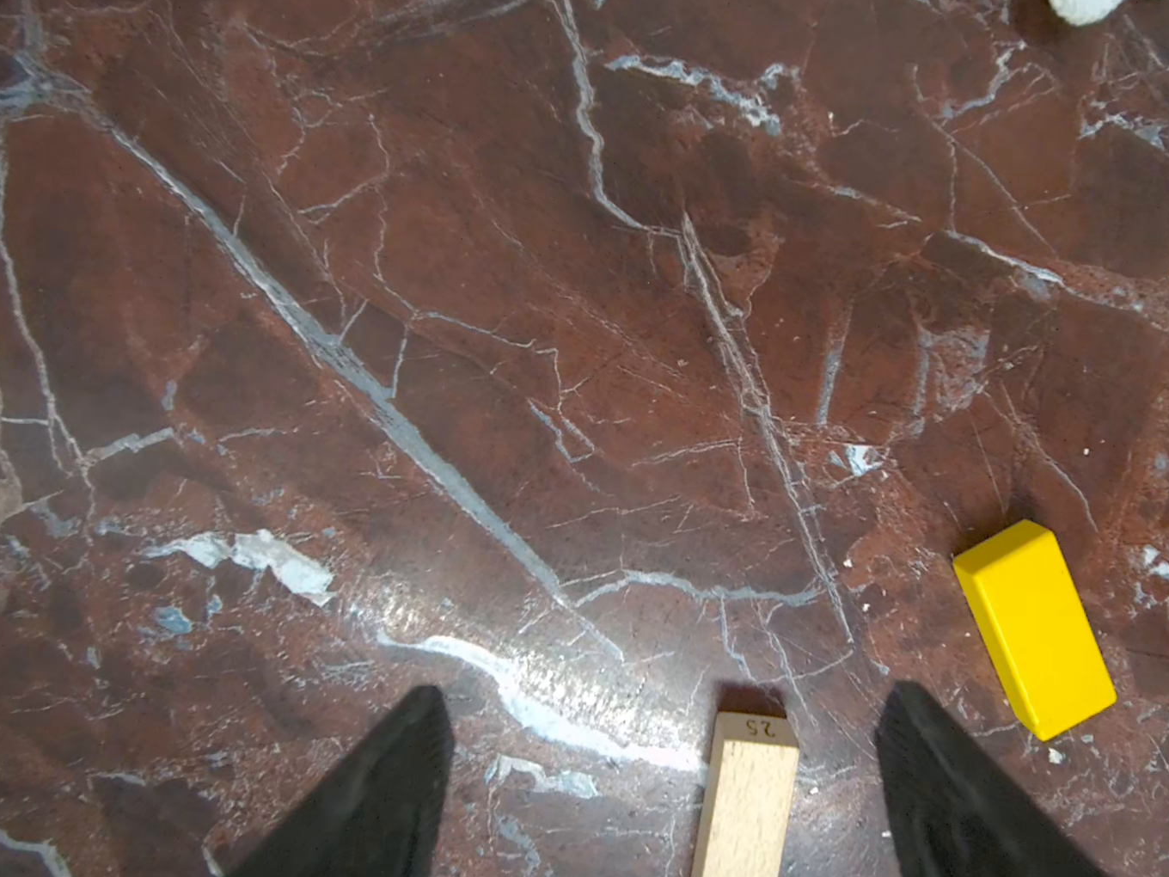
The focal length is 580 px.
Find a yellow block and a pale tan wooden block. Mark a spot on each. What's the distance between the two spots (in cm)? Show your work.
Yellow block: pixel (1015, 573), depth ≈ 18.1 cm
Pale tan wooden block: pixel (746, 800), depth ≈ 18.1 cm
Gap across the image ≈ 10.7 cm
Depth gap = 18.1 - 18.1 = 0.0 cm
Total distance = √(gap across the image² + depth gap²) = √(10.7² + 0.0²) = 10.7 cm
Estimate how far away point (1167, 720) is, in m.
0.205
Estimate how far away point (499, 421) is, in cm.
18.0
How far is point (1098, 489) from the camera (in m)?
0.196
